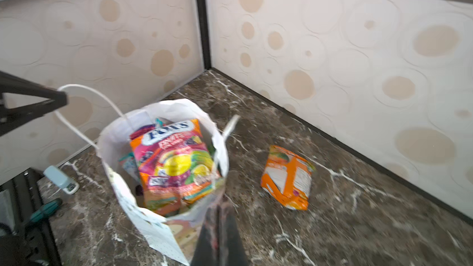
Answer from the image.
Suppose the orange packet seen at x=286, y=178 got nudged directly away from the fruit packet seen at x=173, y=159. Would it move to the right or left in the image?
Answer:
right
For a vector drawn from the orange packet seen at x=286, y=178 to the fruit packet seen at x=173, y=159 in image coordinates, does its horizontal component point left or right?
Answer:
left
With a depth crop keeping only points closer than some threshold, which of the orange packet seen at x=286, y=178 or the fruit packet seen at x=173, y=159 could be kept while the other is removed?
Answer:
the fruit packet
